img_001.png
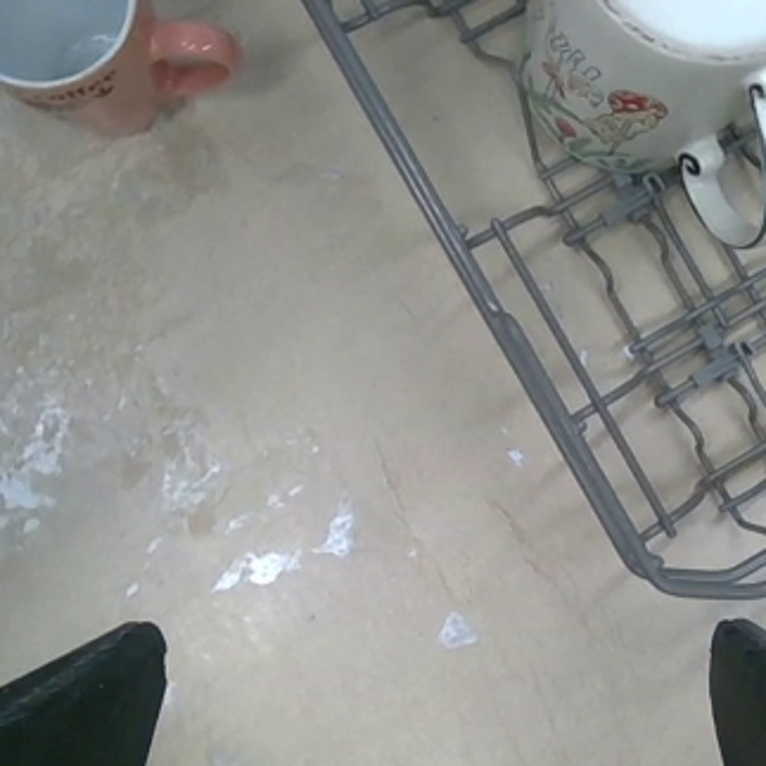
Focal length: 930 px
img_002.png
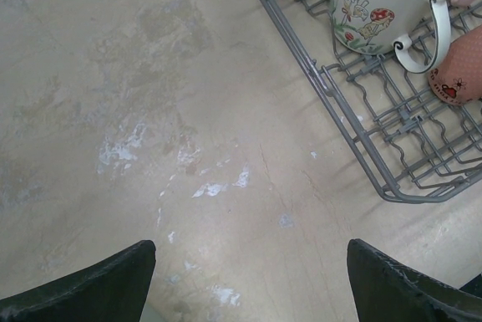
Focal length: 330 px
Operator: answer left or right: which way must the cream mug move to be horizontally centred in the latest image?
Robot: left
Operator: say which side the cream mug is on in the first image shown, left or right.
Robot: right
